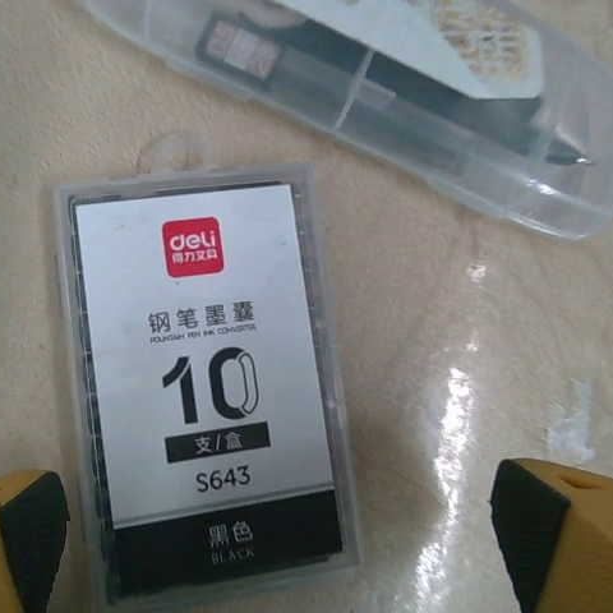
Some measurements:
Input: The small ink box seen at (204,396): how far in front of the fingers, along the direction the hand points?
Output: Roughly 0.014 m.
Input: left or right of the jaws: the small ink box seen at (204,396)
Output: I'd say left.
